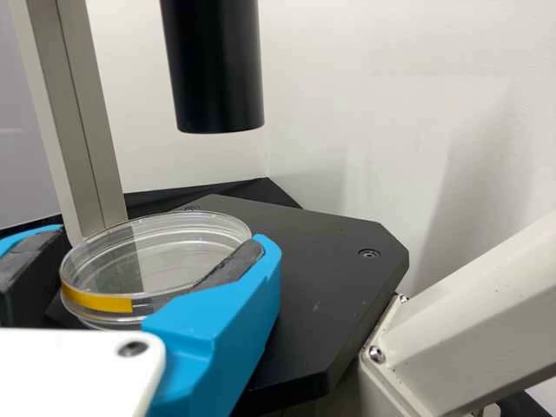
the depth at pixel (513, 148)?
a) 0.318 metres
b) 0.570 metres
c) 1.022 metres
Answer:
a)
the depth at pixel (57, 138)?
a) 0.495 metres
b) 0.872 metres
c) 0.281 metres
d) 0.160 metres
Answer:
c)
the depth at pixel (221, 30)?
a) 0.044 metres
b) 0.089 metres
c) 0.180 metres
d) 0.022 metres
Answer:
c)
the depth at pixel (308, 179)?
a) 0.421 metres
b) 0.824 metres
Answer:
b)
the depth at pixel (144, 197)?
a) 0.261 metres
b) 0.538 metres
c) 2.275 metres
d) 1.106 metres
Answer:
d)
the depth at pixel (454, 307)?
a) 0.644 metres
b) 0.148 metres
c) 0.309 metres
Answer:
b)
